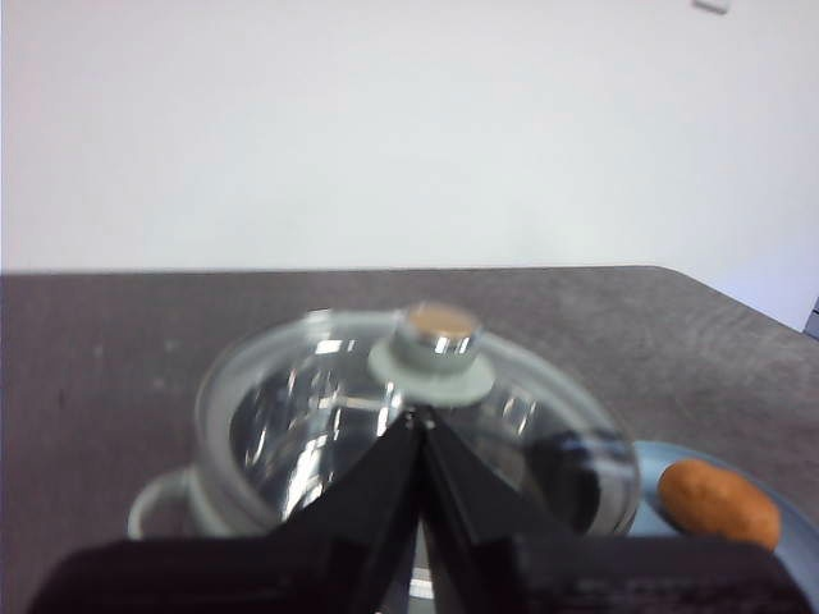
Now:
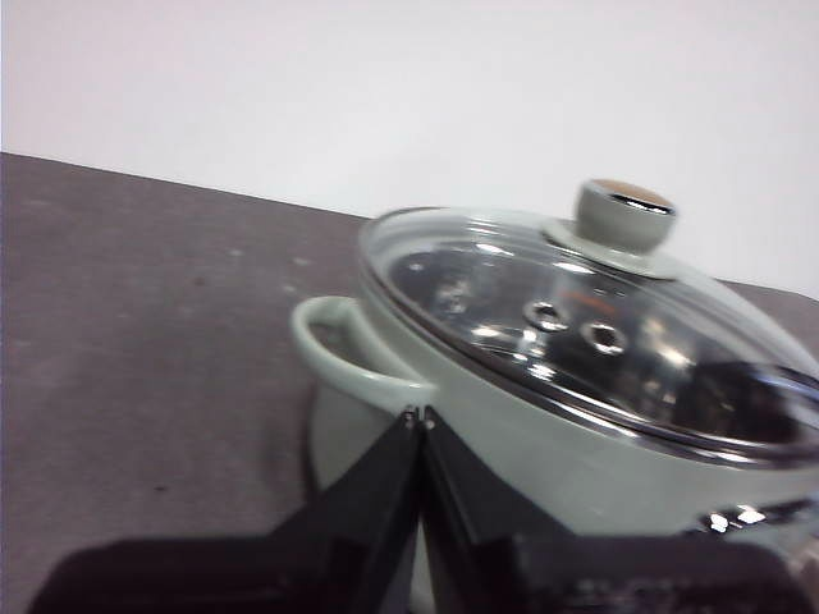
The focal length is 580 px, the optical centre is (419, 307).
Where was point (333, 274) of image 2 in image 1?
[205, 354]
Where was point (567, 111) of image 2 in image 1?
[420, 145]
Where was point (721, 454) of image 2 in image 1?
hidden
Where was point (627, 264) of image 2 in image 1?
[445, 392]
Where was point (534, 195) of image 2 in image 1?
[402, 224]
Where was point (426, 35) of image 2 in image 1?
[268, 90]
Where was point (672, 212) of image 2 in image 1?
[472, 344]
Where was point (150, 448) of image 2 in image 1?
out of view
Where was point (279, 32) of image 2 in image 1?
[112, 106]
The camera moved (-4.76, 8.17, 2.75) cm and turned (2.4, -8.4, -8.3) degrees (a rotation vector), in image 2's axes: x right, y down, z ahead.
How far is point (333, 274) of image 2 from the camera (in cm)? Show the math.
In image 1: (205, 354)
Lens distortion: small
With the camera's turn undone = (205, 354) rotated by (-2.4, 8.4, 8.3) degrees = (291, 352)
Shift in y = 352 - 274 = 78 px
Pixels from centre = 352 - 307 = 45 px
Depth = (focal length * move down - pixels from centre * move ahead) / shift = (580 * 8.17 - 45 * 2.75) / 78 = (4738.6 - 123.75) / 78 = 4614.85 / 78 = 59.2 cm
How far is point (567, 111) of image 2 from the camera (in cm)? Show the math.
In image 1: (420, 145)
Lens distortion: small
With the camera's turn undone = (420, 145) rotated by (-2.4, 8.4, 8.3) degrees = (527, 177)
Shift in y = 177 - 111 = 66 px
Pixels from centre = 177 - 307 = -130 px
Depth = (focal length * move down - pixels from centre * move ahead) / shift = (580 * 8.17 - (-130) * 2.75) / 66 = (4738.6 - (-357.5)) / 66 = 5096.1 / 66 = 77.2 cm
